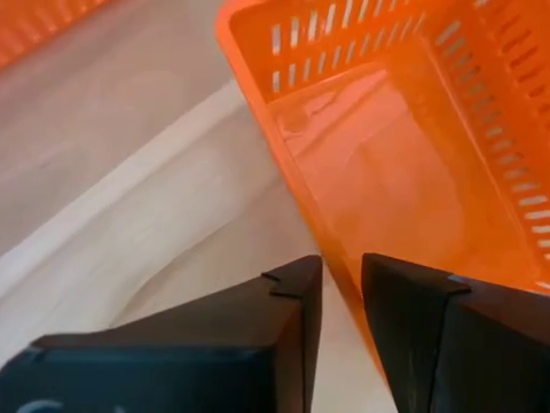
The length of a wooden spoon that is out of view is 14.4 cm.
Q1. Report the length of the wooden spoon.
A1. The wooden spoon is 14.4 cm long.

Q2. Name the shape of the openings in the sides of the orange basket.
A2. Narrow, elongated slots

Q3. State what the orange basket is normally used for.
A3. Holding or storing small items

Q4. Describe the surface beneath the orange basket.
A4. It is a smooth, pale beige surface with lighter streaks.

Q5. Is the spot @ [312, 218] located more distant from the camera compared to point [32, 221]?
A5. no

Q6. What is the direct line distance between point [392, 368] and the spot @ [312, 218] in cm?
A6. 4.0

